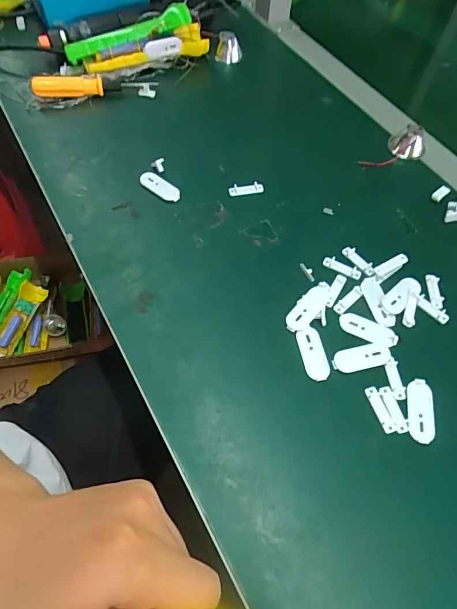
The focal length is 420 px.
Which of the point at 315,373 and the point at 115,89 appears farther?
the point at 115,89

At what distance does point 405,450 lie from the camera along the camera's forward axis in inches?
12.42

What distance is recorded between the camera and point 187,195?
1.449 feet

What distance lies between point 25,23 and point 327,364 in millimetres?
637

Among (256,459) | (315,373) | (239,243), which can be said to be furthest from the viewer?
(239,243)

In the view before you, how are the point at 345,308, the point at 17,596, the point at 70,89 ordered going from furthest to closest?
the point at 70,89, the point at 345,308, the point at 17,596

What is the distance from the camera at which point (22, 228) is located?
1.10 metres

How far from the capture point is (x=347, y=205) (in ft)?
1.47

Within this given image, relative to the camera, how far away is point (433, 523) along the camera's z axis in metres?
0.29

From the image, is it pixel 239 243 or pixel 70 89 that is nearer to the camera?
pixel 239 243

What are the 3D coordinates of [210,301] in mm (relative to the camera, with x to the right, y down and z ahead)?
(-16, -3, 378)

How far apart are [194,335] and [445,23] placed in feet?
3.06

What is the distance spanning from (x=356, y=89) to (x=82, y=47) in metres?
0.43

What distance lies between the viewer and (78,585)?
157 millimetres

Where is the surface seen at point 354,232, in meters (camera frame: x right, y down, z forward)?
(0.126, -0.072, 0.419)

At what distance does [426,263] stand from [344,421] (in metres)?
0.18

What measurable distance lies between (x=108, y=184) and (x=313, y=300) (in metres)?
0.25

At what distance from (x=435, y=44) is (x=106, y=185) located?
86.1 centimetres

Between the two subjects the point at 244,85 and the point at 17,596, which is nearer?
the point at 17,596

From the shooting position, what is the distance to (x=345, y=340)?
359mm

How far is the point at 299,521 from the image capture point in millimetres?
287

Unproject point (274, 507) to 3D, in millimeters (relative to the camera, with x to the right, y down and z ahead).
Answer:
(32, 142, 291)

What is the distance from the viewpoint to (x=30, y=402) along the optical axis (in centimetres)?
49.1
